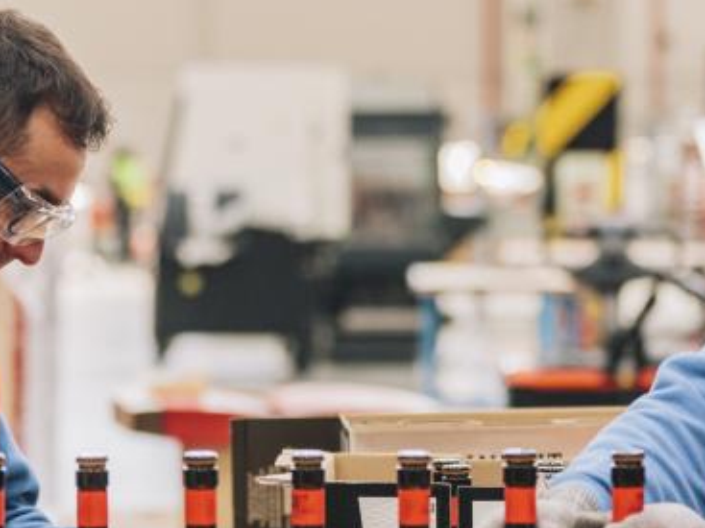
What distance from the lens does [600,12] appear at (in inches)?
447

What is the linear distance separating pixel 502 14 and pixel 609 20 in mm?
12147

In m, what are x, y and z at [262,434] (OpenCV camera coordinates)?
(-0.14, 0.26, 3.12)

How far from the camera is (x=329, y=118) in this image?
13877 mm

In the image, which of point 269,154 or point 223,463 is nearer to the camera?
point 223,463

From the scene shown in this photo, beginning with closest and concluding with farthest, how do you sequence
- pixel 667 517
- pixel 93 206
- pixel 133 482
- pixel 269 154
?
1. pixel 667 517
2. pixel 133 482
3. pixel 269 154
4. pixel 93 206

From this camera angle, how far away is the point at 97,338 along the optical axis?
1756 cm

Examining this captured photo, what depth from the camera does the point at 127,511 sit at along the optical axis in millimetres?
7899

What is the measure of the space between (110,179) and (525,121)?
793cm

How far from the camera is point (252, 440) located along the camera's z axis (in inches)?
123

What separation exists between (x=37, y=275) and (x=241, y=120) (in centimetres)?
593

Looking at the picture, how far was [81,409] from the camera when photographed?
12.9 m

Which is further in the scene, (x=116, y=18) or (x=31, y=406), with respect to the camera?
(x=116, y=18)

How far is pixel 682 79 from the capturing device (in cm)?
2337

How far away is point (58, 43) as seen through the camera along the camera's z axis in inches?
98.2

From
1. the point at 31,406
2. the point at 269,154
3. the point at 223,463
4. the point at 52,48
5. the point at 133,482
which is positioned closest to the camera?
the point at 52,48

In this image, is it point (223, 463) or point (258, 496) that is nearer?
point (258, 496)

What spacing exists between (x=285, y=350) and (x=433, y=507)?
44.0 ft

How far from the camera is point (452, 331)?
57.8ft

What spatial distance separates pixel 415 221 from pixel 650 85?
9390mm

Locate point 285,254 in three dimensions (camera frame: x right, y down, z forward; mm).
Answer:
(-447, -64, 13832)

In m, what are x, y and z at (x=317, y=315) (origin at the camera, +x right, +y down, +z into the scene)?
(-0.25, 0.38, 14.94)

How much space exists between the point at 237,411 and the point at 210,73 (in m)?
8.71
